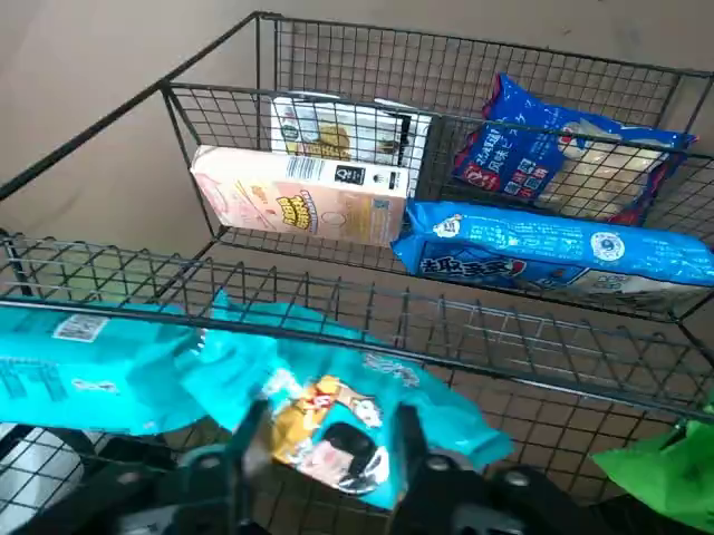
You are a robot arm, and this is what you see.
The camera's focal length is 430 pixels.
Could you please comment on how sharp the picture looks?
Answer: The image is somewhat soft and grainy, so the small print on the packages is hard to read.
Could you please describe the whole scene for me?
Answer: A black wire rack stands against a plain wall, with packaged goods in its baskets. The upper basket holds a white package, a pale pink one and two blue ones, while teal packages lie lower down and a bright green item shows at the right edge. Dark gripper parts are visible along the bottom of the view.
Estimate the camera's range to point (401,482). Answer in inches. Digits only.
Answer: 4.7
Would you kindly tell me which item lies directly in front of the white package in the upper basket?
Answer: The pale pink package
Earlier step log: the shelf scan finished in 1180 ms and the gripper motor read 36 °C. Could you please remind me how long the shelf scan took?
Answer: 1180 ms
